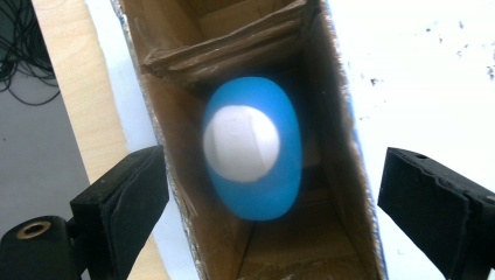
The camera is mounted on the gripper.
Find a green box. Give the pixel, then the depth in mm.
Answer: no green box in this image
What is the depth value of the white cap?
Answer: 102 mm
